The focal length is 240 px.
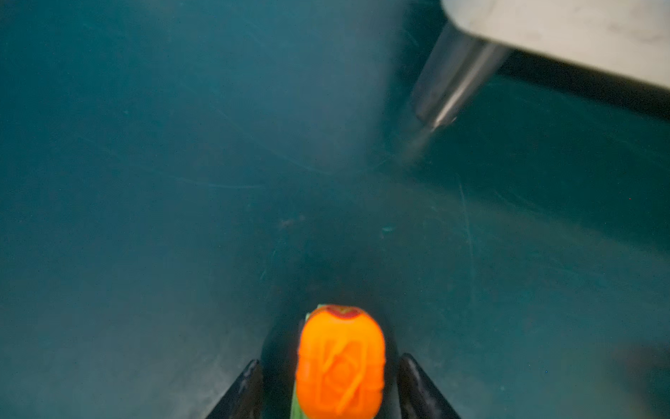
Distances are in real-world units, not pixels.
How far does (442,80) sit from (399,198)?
45mm

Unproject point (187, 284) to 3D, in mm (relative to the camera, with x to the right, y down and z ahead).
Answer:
(-64, 30, 99)

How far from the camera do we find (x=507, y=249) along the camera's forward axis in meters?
0.109

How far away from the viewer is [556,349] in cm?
10.1

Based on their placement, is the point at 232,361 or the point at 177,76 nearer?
the point at 232,361

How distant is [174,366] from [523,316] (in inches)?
5.90

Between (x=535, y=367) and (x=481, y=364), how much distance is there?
2.4cm

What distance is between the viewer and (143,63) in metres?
0.118

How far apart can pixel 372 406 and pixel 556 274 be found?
0.102 m

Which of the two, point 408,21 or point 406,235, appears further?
point 408,21

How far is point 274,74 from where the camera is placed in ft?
0.395

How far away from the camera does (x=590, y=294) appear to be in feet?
0.350

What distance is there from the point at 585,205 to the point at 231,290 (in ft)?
0.543

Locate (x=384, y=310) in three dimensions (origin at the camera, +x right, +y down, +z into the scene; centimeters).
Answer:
(2.1, 4.1, 10.1)

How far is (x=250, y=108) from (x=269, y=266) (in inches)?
2.76

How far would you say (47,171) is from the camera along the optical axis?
4.16 inches

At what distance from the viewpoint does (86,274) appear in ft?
0.321

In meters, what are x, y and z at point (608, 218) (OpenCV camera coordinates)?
(0.126, 0.004, 0.114)

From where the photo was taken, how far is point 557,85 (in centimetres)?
12.6

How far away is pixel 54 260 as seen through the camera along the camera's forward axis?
0.098 meters
